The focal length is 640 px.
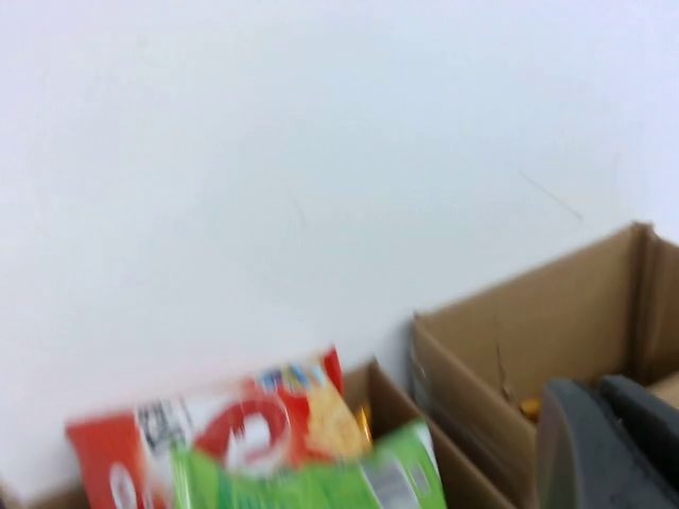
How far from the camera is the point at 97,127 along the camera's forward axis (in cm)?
37.3

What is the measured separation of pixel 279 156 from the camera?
450 mm

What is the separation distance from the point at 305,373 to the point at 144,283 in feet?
0.459

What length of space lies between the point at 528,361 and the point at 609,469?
23.07 inches

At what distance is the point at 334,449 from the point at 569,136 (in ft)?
1.158

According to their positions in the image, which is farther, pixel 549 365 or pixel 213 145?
pixel 549 365

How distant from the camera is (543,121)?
56.0cm

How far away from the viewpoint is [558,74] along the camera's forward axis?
21.47 inches

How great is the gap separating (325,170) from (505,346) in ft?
0.883

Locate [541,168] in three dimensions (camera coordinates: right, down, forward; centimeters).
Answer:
(18.6, -8.6, 58.2)

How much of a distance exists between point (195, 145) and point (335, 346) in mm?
218

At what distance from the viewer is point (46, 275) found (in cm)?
40.1

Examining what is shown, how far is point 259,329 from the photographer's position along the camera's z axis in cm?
50.1

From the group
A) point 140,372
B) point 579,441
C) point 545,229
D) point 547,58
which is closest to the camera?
point 579,441

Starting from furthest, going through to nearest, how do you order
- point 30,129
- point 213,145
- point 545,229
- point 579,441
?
point 545,229, point 213,145, point 30,129, point 579,441

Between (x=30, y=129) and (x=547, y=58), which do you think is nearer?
(x=30, y=129)

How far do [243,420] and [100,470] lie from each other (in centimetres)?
9.7

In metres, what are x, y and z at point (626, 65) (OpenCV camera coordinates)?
(0.259, -0.176, 0.574)

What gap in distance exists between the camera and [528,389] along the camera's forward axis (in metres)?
0.661

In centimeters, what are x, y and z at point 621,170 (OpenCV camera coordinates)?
(28.1, -9.1, 63.5)

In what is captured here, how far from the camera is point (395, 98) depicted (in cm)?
47.7

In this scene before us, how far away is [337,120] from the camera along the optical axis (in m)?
0.460

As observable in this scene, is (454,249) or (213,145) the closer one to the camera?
(213,145)
